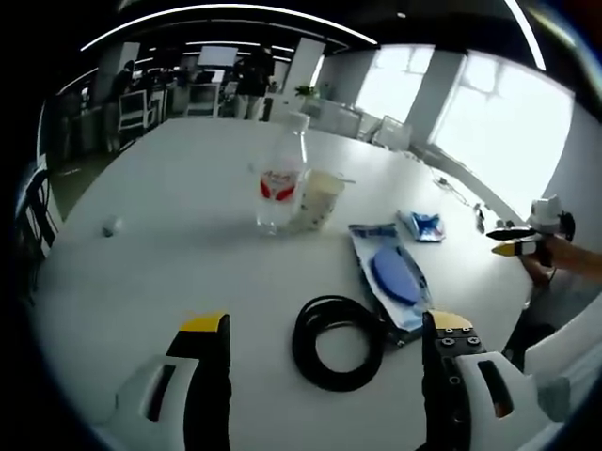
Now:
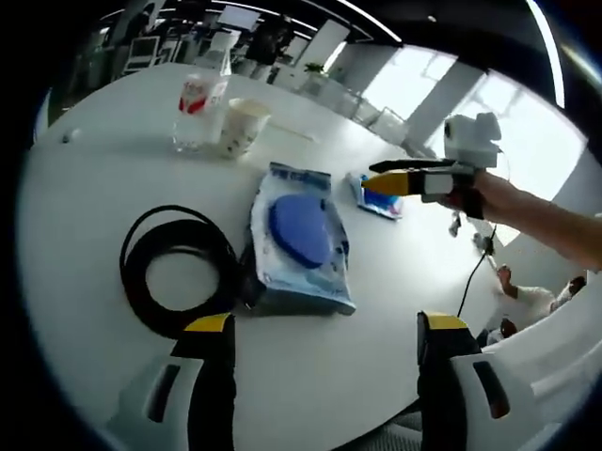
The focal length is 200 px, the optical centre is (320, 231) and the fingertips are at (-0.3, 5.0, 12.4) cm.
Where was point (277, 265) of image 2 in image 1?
[398, 312]
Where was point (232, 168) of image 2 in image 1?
[321, 239]
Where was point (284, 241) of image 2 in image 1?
[393, 292]
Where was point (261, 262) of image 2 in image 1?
[392, 315]
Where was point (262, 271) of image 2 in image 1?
[396, 320]
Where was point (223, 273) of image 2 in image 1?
[372, 332]
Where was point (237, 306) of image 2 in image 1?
[386, 349]
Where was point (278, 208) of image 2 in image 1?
[377, 267]
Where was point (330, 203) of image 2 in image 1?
[403, 248]
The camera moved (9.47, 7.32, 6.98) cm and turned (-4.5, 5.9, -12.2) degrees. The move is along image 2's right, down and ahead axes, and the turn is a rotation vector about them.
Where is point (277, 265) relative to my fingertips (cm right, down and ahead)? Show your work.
In image 1: (398, 312)
Lens distortion: too large to triangulate
Estimated depth: about 18.6 cm
Right of the camera: about -4.2 cm
Down from the camera: about 3.2 cm
Offset = (right, down, depth) - fingertips = (-4.2, 3.2, 18.6) - (-0.3, 5.0, 12.4) = (-3.9, -1.8, 6.2) cm
Between the fingers? no
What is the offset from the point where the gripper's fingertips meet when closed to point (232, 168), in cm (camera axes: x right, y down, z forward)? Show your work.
In image 1: (321, 239)
Lens distortion: too large to triangulate
Estimated depth: about 25.4 cm
Right of the camera: about -12.5 cm
Down from the camera: about -9.0 cm
Offset = (right, down, depth) - fingertips = (-12.5, -9.0, 25.4) - (-0.3, 5.0, 12.4) = (-12.2, -14.0, 13.0) cm
Between the fingers? no
